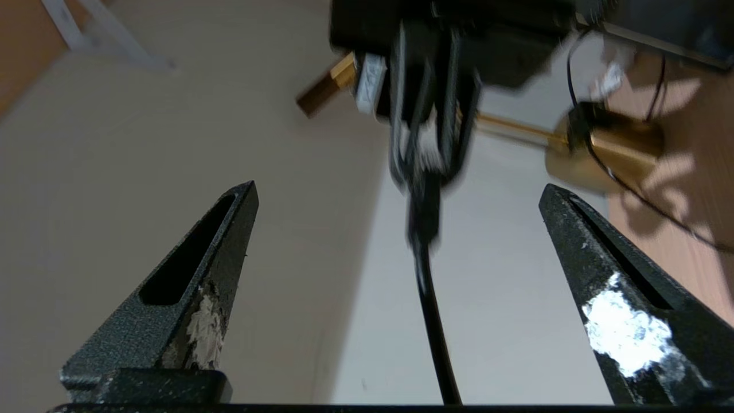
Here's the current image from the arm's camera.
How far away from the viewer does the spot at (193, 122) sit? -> roughly 20.4 inches
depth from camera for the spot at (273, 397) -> roughly 15.3 inches
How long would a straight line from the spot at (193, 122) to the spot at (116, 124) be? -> roughly 3.8 inches
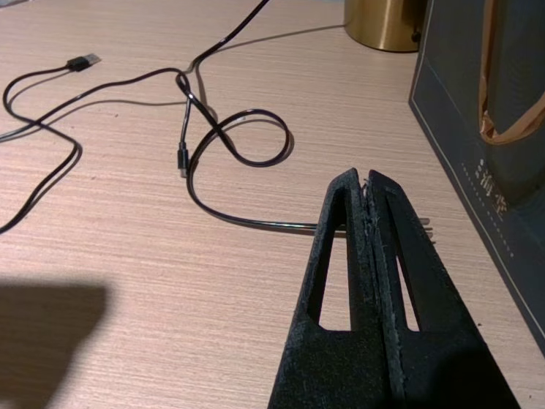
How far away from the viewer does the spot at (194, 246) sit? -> roughly 13.2 inches
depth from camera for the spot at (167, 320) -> roughly 11.7 inches
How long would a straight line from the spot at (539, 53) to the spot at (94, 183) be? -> roughly 12.6 inches
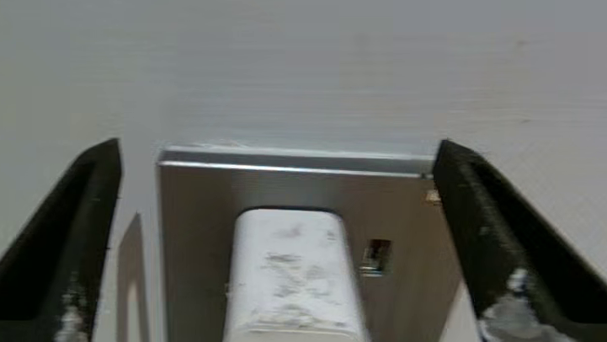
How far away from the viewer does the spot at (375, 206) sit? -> roughly 6.1 inches
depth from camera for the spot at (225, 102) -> roughly 5.5 inches
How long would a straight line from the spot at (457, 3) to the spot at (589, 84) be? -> roughly 1.7 inches
